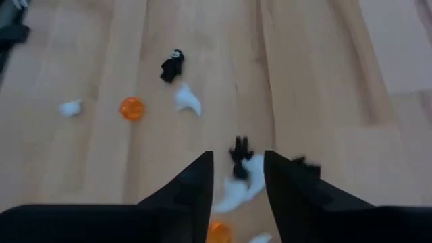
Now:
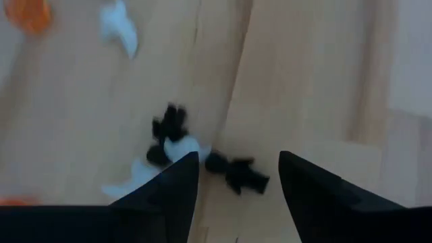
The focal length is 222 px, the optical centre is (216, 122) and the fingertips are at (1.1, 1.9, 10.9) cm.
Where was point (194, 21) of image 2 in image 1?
[233, 81]
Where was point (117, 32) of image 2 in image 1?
[187, 103]
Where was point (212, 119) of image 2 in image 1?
[266, 138]
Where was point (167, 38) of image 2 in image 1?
[219, 97]
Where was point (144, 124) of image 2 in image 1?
[222, 154]
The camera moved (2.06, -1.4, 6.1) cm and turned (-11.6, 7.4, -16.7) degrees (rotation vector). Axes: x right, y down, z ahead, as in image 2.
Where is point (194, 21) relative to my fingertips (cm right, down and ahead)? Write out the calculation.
Same point in image 1: (233, 81)
Lens distortion: small
With the camera's turn undone = (233, 81) rotated by (11.6, -7.4, 16.7) degrees = (223, 36)
Disparity in x = 223 - 194 = 29 px
Pixels from centre = 223 - 216 = 7 px
Depth = (focal length × move right - pixels from centre × move ahead) / disparity = (222 × 2.06 - 7 × 6.1) / 29 = (457.32 - 42.7) / 29 = 414.62 / 29 = 14.3 cm
Right of the camera = (x - centre x) × depth / focal length = (194 - 216) × 14.3 / 222 = -1.4 cm
Down from the camera = (y - centre y) × depth / focal length = (21 - 122) × 14.3 / 222 = -6.5 cm
Offset = (right, down, depth) - fingertips = (-1.4, -6.5, 14.3) - (1.1, 1.9, 10.9) = (-2.5, -8.4, 3.4) cm
Would closing now pinch that exact spot? no
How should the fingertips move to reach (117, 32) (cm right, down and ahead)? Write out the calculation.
Same point in image 1: (187, 103)
Lens distortion: small
With the camera's turn undone = (187, 103) rotated by (11.6, -7.4, 16.7) degrees = (170, 43)
Disparity in x = 170 - 117 = 53 px
Pixels from centre = 170 - 216 = -46 px
Depth = (focal length × move right - pixels from centre × move ahead) / disparity = (222 × 2.06 - (-46) × 6.1) / 53 = (457.32 - (-280.6)) / 53 = 737.92 / 53 = 13.9 cm
Right of the camera = (x - centre x) × depth / focal length = (117 - 216) × 13.9 / 222 = -6.2 cm
Down from the camera = (y - centre y) × depth / focal length = (32 - 122) × 13.9 / 222 = -5.6 cm
Offset = (right, down, depth) - fingertips = (-6.2, -5.6, 13.9) - (1.1, 1.9, 10.9) = (-7.3, -7.5, 3.0) cm
Would closing now pinch that exact spot? no
